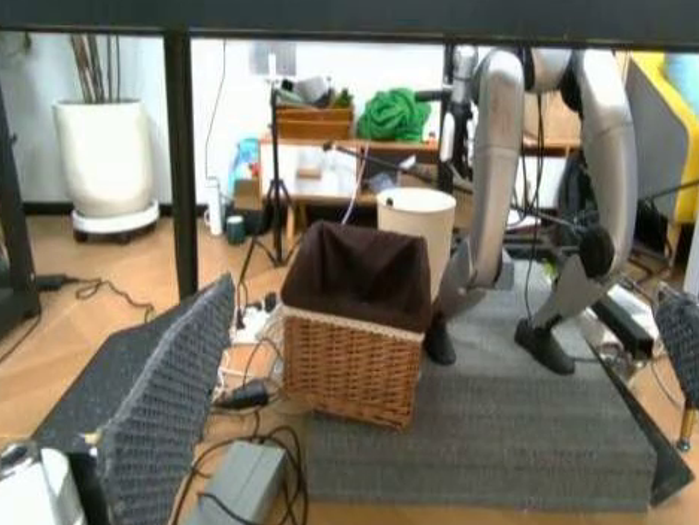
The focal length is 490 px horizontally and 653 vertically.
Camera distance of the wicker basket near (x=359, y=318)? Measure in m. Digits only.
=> 1.01
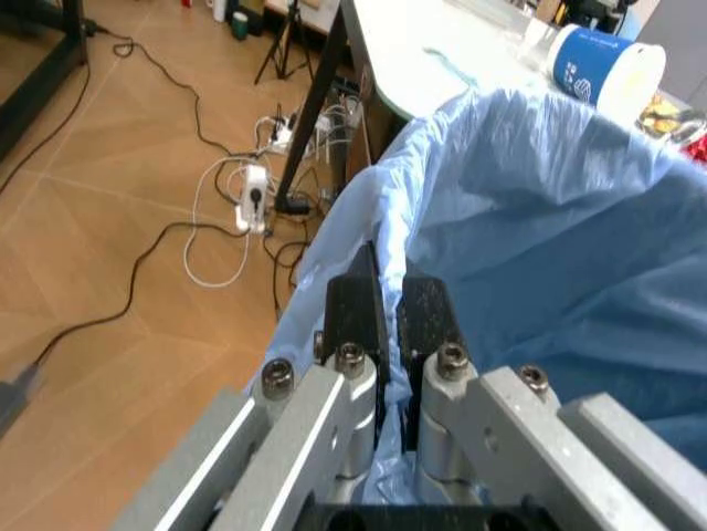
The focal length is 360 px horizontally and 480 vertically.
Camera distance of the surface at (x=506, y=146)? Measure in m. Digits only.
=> 0.17
